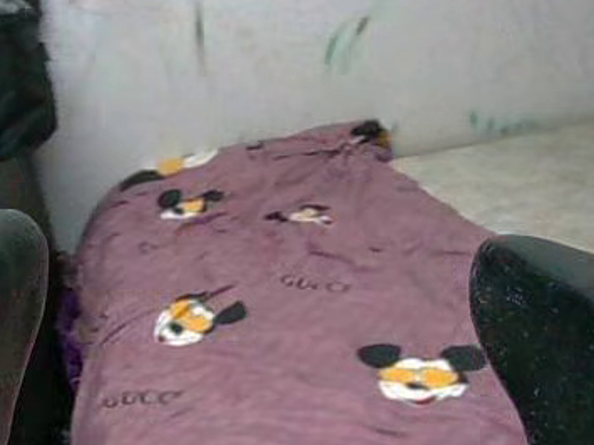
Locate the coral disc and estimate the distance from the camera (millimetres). This photo doesn't show any coral disc.
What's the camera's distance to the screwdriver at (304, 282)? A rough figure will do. I can't find the screwdriver in this picture.
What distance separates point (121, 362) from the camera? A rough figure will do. 834mm
